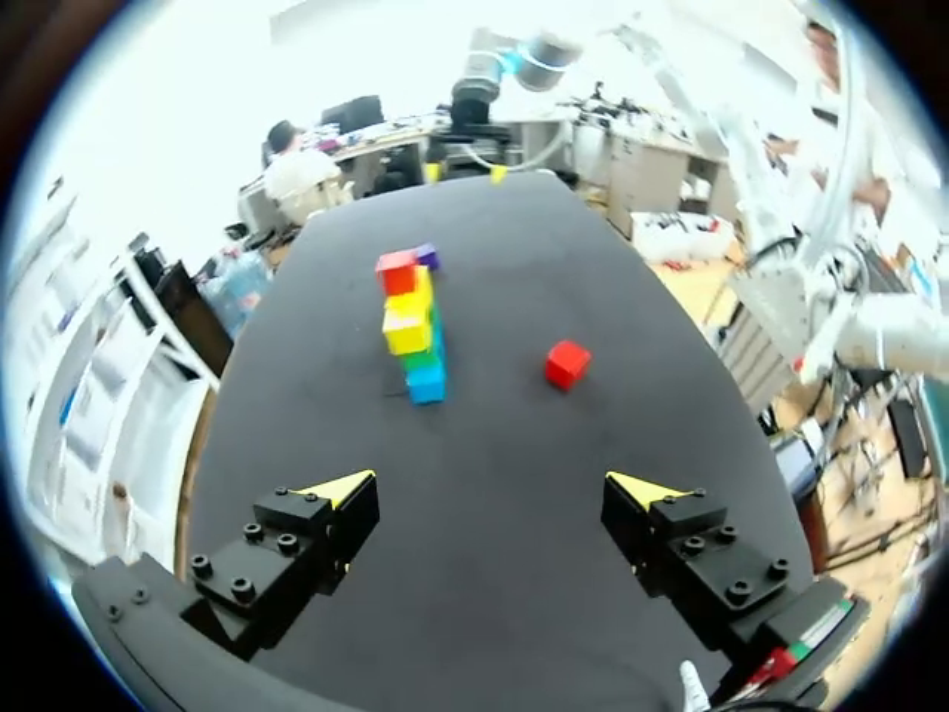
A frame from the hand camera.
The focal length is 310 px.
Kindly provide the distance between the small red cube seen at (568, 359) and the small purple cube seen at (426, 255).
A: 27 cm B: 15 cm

A

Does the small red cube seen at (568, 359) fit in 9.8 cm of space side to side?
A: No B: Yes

B

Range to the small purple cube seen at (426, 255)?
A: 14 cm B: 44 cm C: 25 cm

B

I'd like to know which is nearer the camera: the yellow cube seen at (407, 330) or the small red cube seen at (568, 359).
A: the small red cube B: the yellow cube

B

